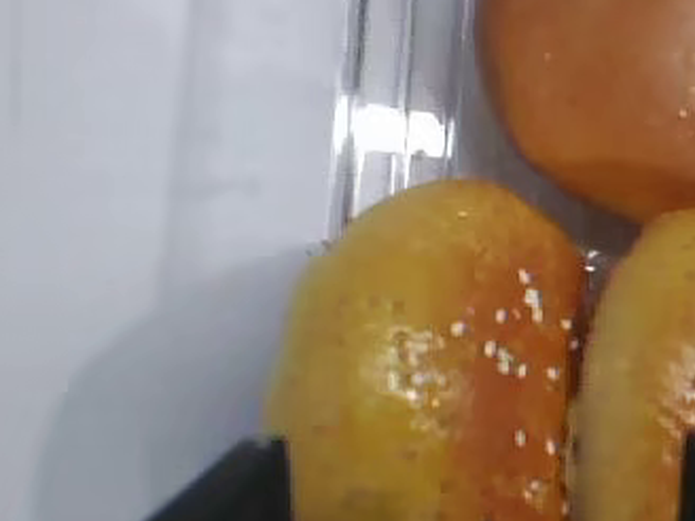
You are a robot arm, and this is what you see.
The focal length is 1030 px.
Query: Quick check: how far is point (477, 132) from point (87, 437), in inches? Round it. Digits only.
Result: 4
Query: So how far is point (136, 375) from point (551, 178), in inches? Round it. Digits only.
Result: 4
Query: How far is point (121, 94) located from point (79, 515), in inches? Round it. Digits only.
Result: 3
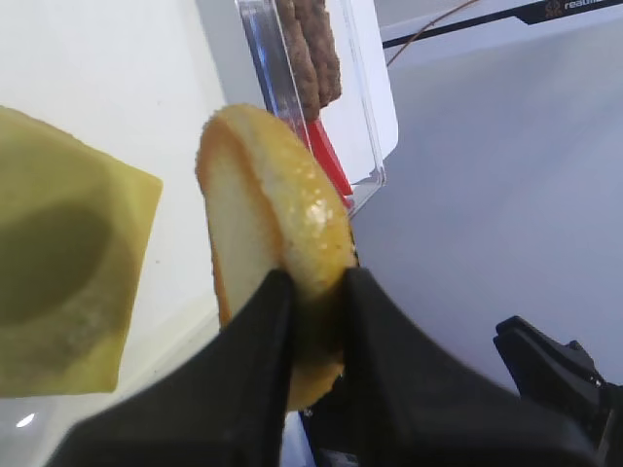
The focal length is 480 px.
Query: Quick check: how far is point (22, 323) from point (178, 38), in inches? Round it. Digits only.
Result: 8
Query: So how far is point (591, 138) from point (359, 115), in inches? Round it. Digits only.
Result: 46
Query: How far is point (327, 62) located from point (436, 238), in inches? Round it. Digits only.
Result: 54
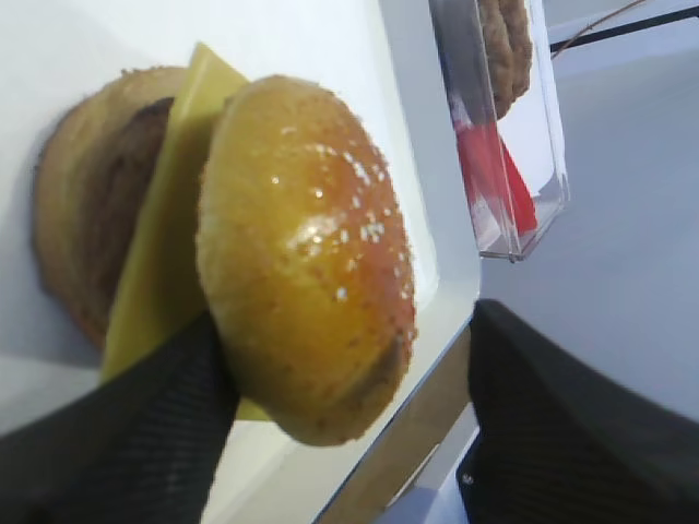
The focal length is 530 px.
Query: Quick check: how far is point (634, 173) from point (595, 178), in inches? Round it. Digits only.
Result: 3
Query: So how far is point (209, 444) from point (594, 302), in inches? Round it. Digits only.
Result: 62
Query: How far is point (47, 304) located from point (258, 260), in inches? Round it. Digits only.
Result: 3
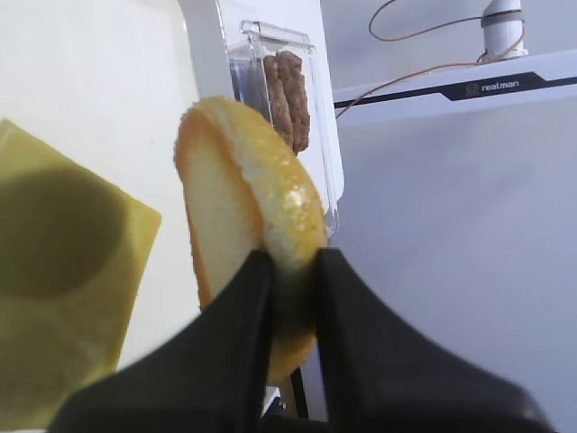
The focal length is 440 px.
Query: Quick check: how far is point (299, 178) from point (182, 316), in inches? Round it. Digits only.
Result: 8
Query: So how far is point (409, 82) from point (425, 51), in inches? Round it. Digits only.
Result: 12
Query: How far is point (5, 170) located from point (260, 246), in inches? Round it. Digits only.
Result: 3
